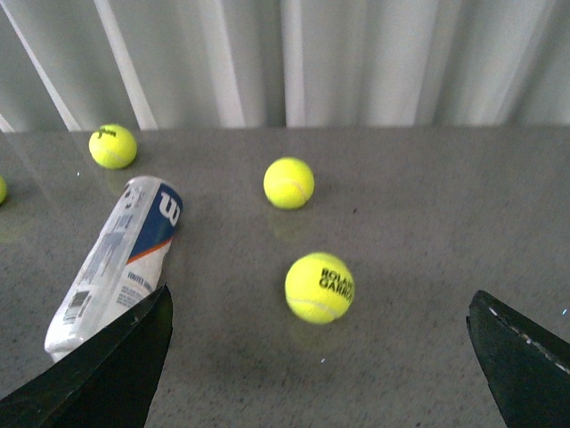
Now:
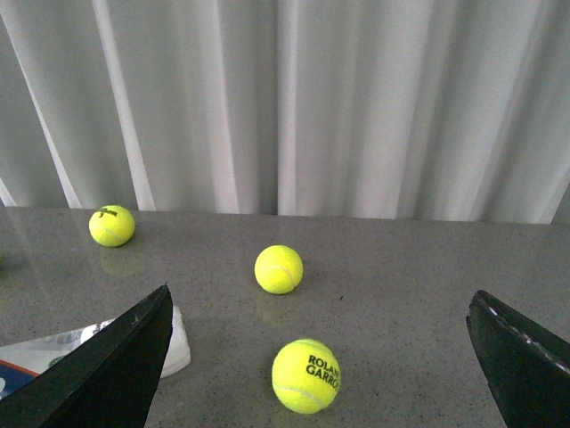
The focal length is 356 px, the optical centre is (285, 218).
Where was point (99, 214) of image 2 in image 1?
[97, 135]
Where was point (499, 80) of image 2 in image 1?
out of view
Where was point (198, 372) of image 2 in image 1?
[212, 287]
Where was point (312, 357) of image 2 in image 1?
[325, 270]
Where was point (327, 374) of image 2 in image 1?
[340, 286]
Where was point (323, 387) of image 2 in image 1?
[337, 298]
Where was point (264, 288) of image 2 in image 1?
[275, 203]
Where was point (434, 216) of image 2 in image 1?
[456, 119]
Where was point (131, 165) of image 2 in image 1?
[125, 79]
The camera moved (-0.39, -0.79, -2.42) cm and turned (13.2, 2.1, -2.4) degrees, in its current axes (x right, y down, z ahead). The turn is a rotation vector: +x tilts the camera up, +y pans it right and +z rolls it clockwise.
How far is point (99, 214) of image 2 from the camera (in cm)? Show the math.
In image 1: (97, 135)
Lens distortion: small
Corrected for the turn = (97, 135) rotated by (-13.2, -2.1, 2.4) degrees = (88, 210)
Shift in x = 88 − 99 = -11 px
Pixels from centre = 88 − 285 = -197 px
Depth = (focal length × move right − pixels from centre × move ahead) / shift = (356 × (-0.39) − (-197) × (-2.42)) / (-11) = (-138.84 − 476.74) / (-11) = -615.58 / (-11) = 56.0 cm
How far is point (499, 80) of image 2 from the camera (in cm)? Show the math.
In image 1: out of view, so can't triangulate
Depth ≈ 55.1 cm
